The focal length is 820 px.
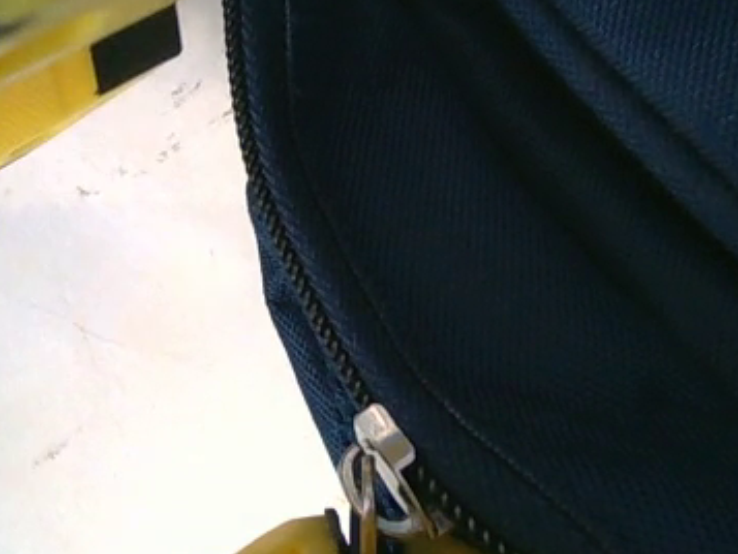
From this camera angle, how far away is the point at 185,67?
0.190 meters

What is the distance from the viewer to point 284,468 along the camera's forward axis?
0.615ft

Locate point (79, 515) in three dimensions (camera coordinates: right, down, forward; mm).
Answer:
(-82, 67, 228)

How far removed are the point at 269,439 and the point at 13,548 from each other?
0.114 meters

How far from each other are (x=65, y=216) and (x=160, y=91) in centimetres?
4.8

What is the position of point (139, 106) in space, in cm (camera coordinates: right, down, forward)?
(-5.6, -4.2, 19.9)

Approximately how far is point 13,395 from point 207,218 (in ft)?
0.312

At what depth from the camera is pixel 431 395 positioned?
8.7 cm

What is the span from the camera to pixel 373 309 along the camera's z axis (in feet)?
0.310

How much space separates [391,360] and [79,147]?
0.150 m

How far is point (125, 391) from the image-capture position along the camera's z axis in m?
0.213

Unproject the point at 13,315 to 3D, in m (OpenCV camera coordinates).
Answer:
(-0.103, 0.011, 0.234)

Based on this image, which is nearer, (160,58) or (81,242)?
(160,58)

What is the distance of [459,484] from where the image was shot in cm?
8.3

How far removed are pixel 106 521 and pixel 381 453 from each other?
161 mm

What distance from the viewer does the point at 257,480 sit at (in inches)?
7.56

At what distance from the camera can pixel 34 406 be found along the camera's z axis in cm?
23.3

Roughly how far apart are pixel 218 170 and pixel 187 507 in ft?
0.281

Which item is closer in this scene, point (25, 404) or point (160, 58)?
point (160, 58)

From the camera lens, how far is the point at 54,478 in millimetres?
232
